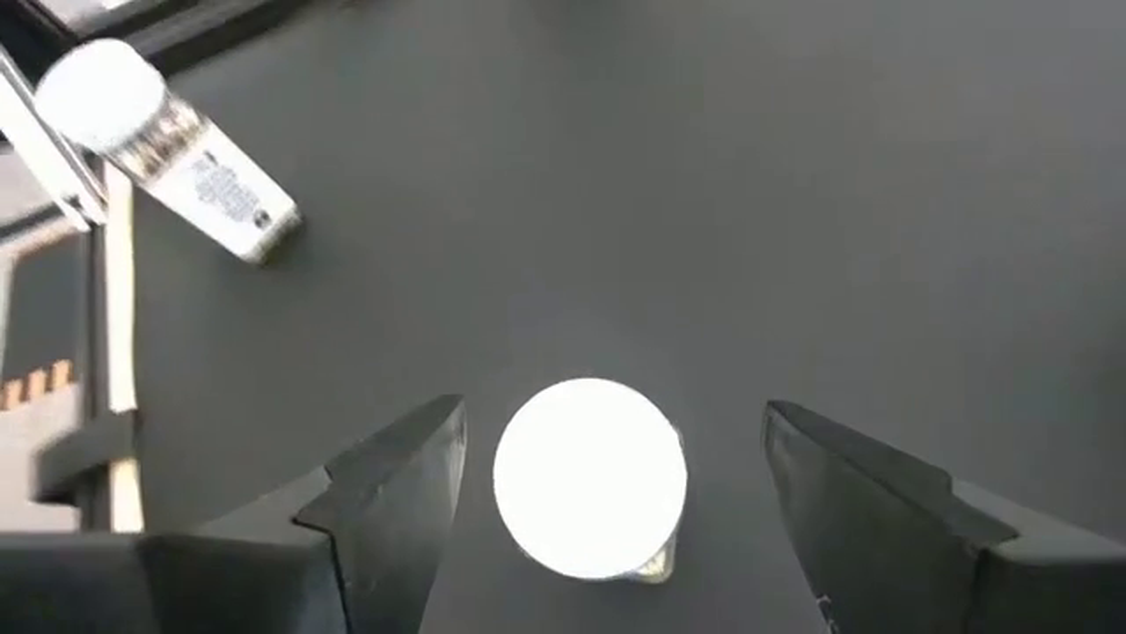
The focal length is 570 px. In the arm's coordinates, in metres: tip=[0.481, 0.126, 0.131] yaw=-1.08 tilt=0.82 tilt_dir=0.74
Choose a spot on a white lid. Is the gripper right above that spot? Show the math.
White lid: at (588, 467)
Going straight down, the gripper lands at: (638, 446)
Gap right in the picture ≈ -0.011 m
Gap up in the picture ≈ -0.004 m
Picture right, in the arm's axes = (cos(yaw), sin(yaw)) = (cos(-1.08), sin(-1.08)) = (0.471, -0.882)
Picture up, in the arm's axes = (-sin(yaw), cos(yaw)) = (0.882, 0.471)
Move = gap right · picture right + gap up · picture up = -0.011 · (0.471, -0.882) + (-0.004) · (0.882, 0.471) = (-0.009, 0.008) m
Target = tip + move = (0.481, 0.126) + (-0.009, 0.008) = (0.472, 0.134) m
Distance to move = √((-0.009)² + 0.008²) = 0.012 m
Lined up (within 0.02 m)? 0.012 < 0.02, so yes
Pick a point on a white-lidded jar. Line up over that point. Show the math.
White-lidded jar: at (108, 103)
Going straight down, the gripper lands at: (638, 446)
Gap right in the picture ≈ -0.208 m
Gap up in the picture ≈ 0.146 m
Picture right, in the arm's axes = (cos(yaw), sin(yaw)) = (cos(-1.08), sin(-1.08)) = (0.471, -0.882)
Picture up, in the arm's axes = (-sin(yaw), cos(yaw)) = (0.882, 0.471)
Move = gap right · picture right + gap up · picture up = -0.208 · (0.471, -0.882) + 0.146 · (0.882, 0.471) = (0.031, 0.252) m
Target = tip + move = (0.481, 0.126) + (0.031, 0.252) = (0.512, 0.378) m
Distance to move = √(0.031² + 0.252²) = 0.254 m
Lined up before moving (within 0.02 m)? 0.254 ≥ 0.02, so no
